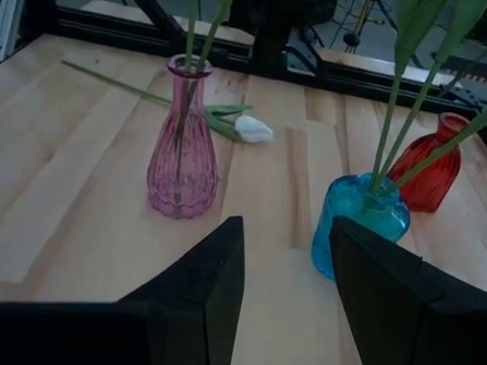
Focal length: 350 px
Q: how far are the fingertips from the pink vase seen at column 182, row 170, in m?
=> Around 0.217 metres
aim check on the blue vase seen at column 378, row 211, tolerance 0.046 metres
=> No
how far do I still have to push forward to be even with the blue vase seen at column 378, row 211
In m, please.
=> Around 0.144 metres
The red vase seen at column 424, row 190: left or right of the hand?
=> Right
Quick check: fingertips to the red vase seen at column 424, row 190, along the approach axis, how far, in m?
=> Around 0.257 metres
